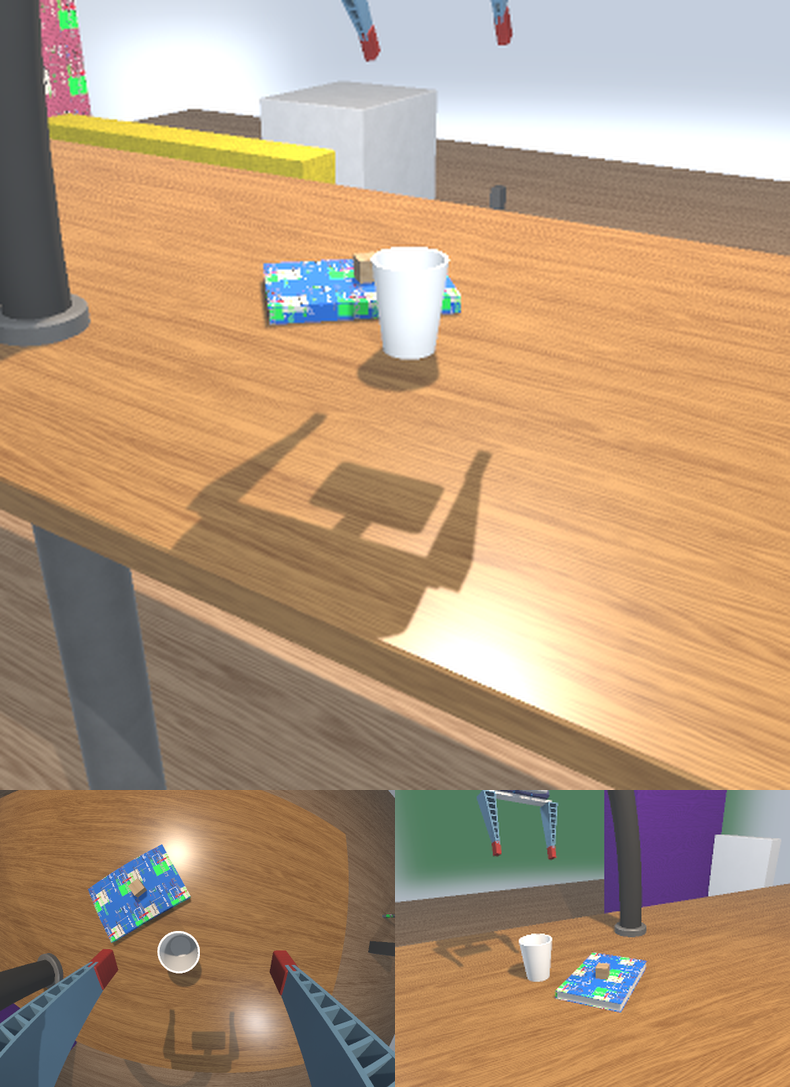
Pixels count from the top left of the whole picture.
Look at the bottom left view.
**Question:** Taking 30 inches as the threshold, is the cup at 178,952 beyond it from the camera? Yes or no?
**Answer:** no

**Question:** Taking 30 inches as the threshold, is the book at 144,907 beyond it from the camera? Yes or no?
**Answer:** no

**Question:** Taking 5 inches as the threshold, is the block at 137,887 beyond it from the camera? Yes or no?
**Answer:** yes

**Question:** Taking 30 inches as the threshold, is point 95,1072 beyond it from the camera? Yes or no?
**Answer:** yes

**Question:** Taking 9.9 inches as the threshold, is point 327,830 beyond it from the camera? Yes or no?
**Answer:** yes

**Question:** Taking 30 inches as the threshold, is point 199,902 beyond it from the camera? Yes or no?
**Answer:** no

